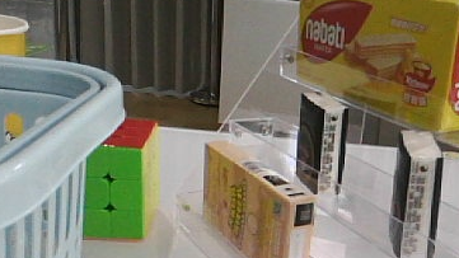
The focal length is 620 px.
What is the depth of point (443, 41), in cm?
43.5
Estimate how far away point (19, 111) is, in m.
0.38
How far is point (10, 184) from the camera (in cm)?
21.7
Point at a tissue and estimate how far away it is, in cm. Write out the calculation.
Position in the image: (417, 195)
Endpoints: (410, 256), (422, 133)
Size in the image = sqrt((422 - 410)^2 + (256 - 133)^2) = 124 px
Real size: about 8.1 cm
Distance from the camera = focal length * real size / size in the image = 620 * 8.1 / 124 = 40.5 cm
